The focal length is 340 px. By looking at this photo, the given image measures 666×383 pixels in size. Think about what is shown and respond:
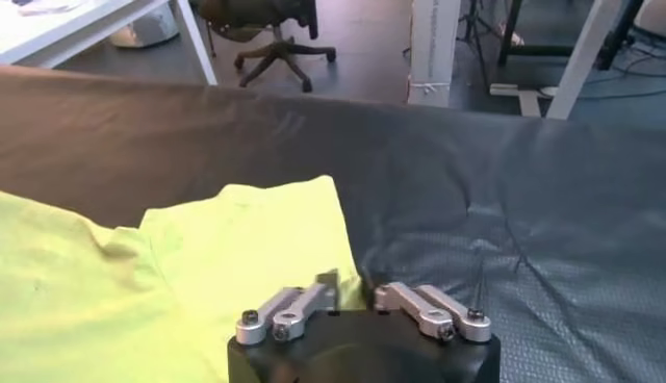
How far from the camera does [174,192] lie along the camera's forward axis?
0.308m

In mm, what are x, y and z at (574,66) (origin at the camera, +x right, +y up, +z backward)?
(745, 407, -1054)

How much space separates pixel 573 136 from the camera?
0.994 ft

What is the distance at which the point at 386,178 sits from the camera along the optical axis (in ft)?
0.960

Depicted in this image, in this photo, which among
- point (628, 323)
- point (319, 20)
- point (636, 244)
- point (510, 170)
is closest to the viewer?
point (628, 323)

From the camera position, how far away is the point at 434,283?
226 millimetres

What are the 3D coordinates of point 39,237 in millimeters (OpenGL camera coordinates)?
(-248, -34, -285)

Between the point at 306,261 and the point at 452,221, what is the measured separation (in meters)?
0.113

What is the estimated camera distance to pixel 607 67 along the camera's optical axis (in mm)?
1720

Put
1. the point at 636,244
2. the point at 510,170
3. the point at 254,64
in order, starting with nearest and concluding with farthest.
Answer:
the point at 636,244 < the point at 510,170 < the point at 254,64

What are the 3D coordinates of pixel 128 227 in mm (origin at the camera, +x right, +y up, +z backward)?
(-161, -23, -266)

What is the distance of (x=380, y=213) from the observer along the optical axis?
0.269 meters

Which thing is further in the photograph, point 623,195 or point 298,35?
point 298,35

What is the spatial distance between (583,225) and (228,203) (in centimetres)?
26.8

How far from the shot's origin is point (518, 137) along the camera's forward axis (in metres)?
0.309

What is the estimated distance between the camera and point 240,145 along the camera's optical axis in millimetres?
343

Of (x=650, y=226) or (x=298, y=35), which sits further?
(x=298, y=35)

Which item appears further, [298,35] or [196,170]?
[298,35]

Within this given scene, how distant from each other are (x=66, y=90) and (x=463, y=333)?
564 mm

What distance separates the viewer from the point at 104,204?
308 millimetres

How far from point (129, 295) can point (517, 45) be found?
212.4cm

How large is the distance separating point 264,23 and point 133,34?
128.8 centimetres

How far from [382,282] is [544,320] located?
99 millimetres
